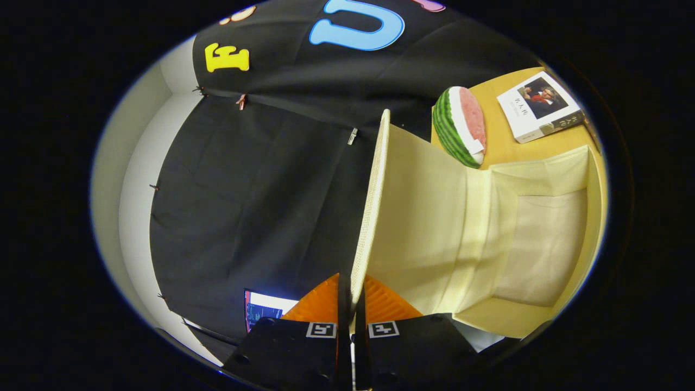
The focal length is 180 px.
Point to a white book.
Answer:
[540,107]

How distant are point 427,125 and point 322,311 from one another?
995 millimetres

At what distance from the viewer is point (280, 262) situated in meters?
0.811

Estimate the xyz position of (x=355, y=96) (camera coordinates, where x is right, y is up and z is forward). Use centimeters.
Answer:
(1.3, 60.2, 73.2)

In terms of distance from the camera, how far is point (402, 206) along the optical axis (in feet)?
0.595

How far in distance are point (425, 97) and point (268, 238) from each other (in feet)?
3.540

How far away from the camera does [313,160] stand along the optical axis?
89.1cm

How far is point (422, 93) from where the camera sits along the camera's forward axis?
1.989 feet

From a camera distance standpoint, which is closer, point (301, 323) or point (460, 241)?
point (301, 323)

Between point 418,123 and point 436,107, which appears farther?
point 418,123

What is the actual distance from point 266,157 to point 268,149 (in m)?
0.049

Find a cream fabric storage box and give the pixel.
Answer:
(543, 247)

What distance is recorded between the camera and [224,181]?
0.739 metres

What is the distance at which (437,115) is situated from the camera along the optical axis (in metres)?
0.419

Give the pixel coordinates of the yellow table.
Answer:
(502, 149)

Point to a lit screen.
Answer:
[264, 309]

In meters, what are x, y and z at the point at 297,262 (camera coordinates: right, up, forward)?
(-0.282, -0.348, 0.837)

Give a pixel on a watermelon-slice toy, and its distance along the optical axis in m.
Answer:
(461, 126), 0.349 m

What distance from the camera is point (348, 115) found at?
88.1 cm

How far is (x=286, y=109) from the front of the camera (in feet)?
2.769

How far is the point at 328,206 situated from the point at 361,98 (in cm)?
65.4

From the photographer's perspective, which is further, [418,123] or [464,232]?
[418,123]
